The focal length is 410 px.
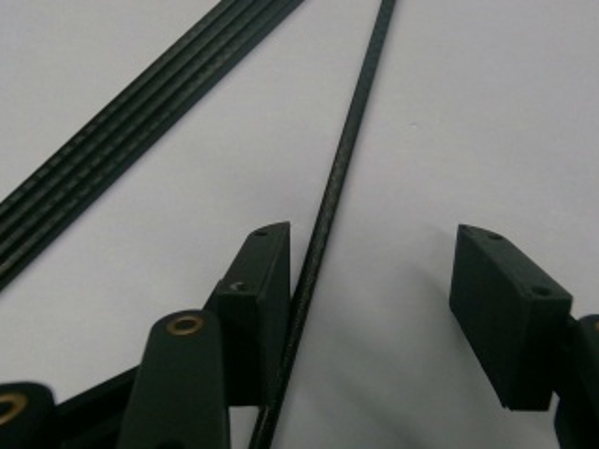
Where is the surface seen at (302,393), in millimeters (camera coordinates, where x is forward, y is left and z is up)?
(106, -1, -44)

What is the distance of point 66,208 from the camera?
0.128 m

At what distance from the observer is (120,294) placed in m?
0.119

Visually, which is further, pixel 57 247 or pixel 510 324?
pixel 57 247

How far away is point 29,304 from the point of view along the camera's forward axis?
120 millimetres

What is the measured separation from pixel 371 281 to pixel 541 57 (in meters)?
0.113

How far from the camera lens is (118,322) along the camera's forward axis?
0.116 m

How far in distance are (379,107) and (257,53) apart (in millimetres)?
52

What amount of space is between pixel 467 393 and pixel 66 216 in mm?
125

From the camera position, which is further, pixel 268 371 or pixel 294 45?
pixel 294 45

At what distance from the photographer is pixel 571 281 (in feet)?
0.367

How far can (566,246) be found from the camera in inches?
4.57

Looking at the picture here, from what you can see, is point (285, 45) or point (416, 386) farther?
point (285, 45)

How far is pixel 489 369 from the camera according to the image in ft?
0.247

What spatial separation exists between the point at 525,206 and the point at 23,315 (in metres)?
0.150

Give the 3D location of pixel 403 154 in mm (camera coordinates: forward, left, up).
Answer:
(133, -35, 23)

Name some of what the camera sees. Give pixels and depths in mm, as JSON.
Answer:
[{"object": "stick", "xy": [341, 178], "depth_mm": 130}, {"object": "ribbed strip", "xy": [96, 150], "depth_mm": 136}]

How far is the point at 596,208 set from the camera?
0.121 m
